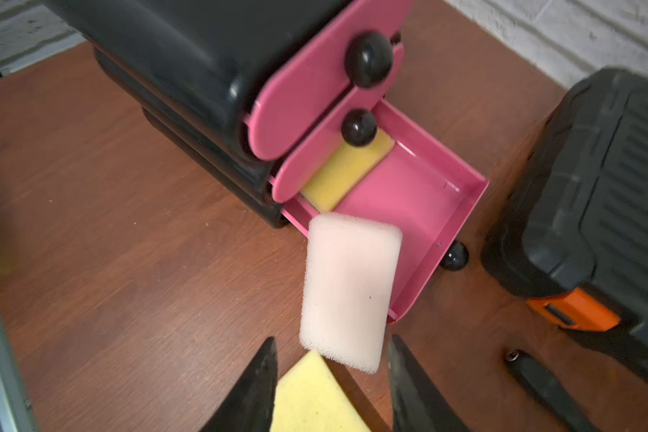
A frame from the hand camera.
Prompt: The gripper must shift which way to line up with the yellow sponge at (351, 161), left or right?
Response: right

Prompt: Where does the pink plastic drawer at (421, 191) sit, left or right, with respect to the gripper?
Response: right

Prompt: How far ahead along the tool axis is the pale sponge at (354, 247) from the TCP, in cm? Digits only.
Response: 9.0

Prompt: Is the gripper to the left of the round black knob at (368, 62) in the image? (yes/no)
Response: Yes

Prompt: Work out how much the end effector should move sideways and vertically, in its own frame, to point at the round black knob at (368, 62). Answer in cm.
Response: 2.0 right, 9.8 up

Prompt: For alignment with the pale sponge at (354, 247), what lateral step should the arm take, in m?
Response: 0.014 right

